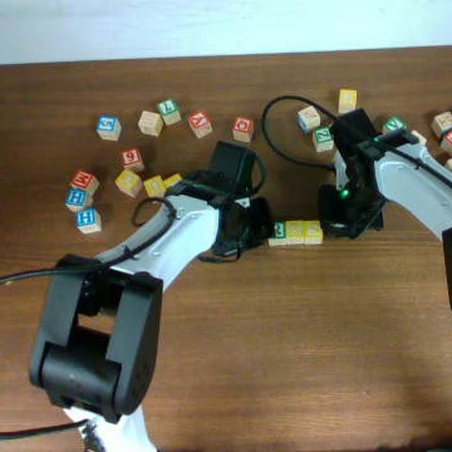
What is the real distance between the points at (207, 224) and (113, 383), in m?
0.216
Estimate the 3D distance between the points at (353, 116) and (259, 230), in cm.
21.4
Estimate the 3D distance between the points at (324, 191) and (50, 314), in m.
0.474
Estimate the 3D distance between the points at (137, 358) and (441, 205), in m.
0.326
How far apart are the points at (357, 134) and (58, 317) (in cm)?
45.6
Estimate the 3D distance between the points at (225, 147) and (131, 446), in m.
0.372
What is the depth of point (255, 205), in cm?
85.5
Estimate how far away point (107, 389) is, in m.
0.481
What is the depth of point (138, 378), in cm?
49.8
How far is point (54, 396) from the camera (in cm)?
50.5
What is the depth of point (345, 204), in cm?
83.8
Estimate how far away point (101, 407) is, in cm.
49.4
